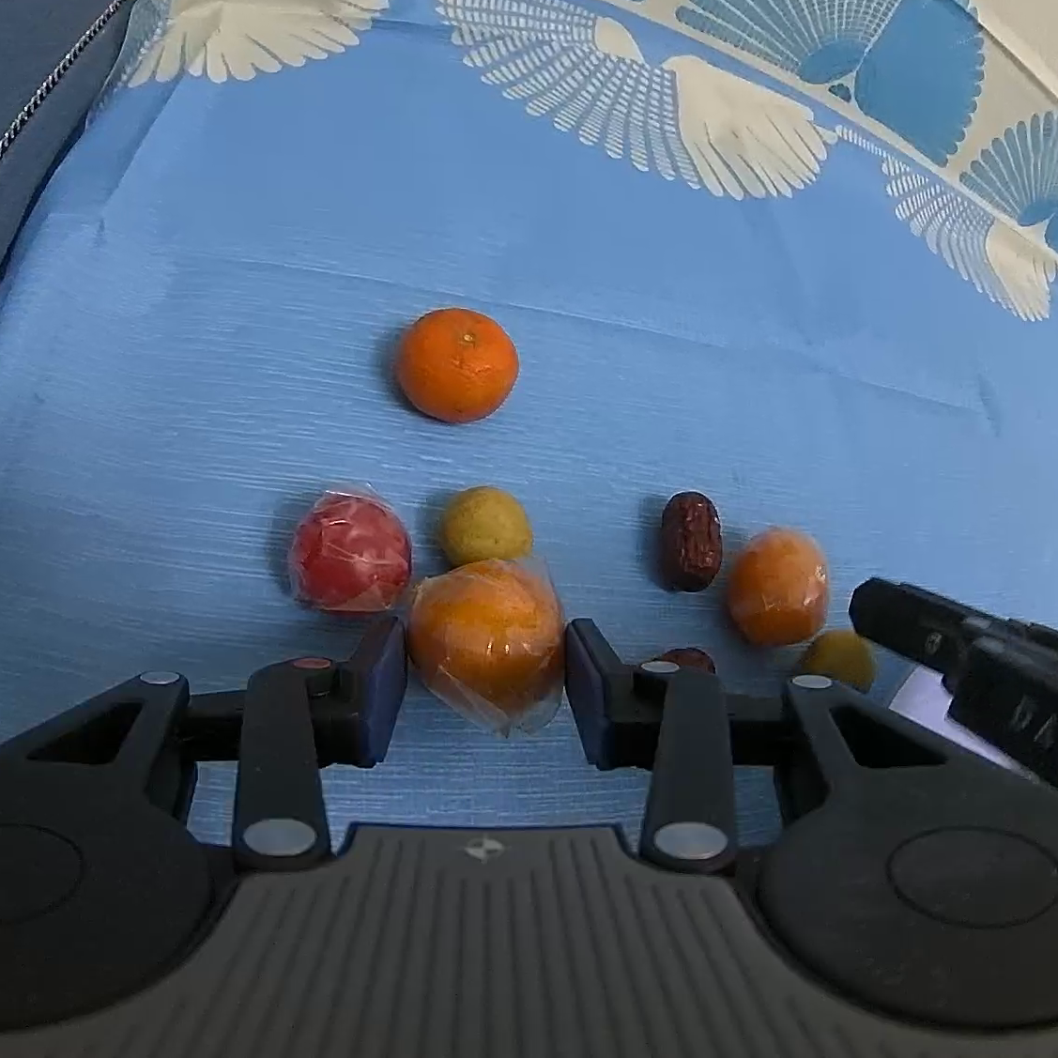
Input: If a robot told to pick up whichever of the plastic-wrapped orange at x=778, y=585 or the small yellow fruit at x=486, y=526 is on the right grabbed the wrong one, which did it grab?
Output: the small yellow fruit
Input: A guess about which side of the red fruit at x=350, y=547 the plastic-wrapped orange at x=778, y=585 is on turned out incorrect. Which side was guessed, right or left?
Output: left
